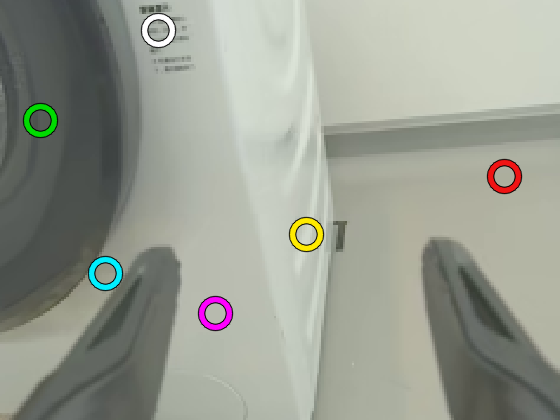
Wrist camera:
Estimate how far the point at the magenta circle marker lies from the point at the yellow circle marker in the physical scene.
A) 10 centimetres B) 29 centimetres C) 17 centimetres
C) 17 centimetres

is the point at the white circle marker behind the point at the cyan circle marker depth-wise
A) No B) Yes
A) No

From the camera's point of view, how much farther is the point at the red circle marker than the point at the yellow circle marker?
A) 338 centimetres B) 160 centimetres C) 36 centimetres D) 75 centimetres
C) 36 centimetres

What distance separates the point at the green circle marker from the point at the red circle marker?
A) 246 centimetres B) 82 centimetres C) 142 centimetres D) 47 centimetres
B) 82 centimetres

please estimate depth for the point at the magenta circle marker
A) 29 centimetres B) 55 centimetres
B) 55 centimetres

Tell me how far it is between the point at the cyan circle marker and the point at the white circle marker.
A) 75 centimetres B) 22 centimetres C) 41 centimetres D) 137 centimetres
B) 22 centimetres

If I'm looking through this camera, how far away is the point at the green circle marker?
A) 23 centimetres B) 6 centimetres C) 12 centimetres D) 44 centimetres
D) 44 centimetres

